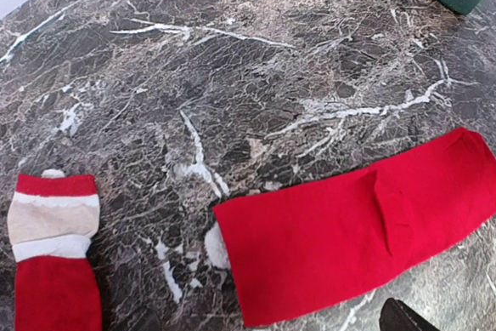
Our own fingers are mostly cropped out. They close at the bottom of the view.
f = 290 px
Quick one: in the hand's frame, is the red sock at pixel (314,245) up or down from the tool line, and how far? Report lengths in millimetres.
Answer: 28 down
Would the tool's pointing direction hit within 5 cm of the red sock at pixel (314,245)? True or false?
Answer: true
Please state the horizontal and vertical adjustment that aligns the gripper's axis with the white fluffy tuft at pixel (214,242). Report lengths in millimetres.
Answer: 33 to the left / 28 down
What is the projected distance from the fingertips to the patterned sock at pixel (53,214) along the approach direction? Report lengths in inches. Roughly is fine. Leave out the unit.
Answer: 3
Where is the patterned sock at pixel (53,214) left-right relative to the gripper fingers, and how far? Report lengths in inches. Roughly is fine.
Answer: 6 to the left
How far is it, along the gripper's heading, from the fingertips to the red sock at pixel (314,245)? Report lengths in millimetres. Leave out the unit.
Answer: 75
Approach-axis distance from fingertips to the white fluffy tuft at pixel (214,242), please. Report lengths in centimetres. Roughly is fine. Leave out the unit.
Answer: 8
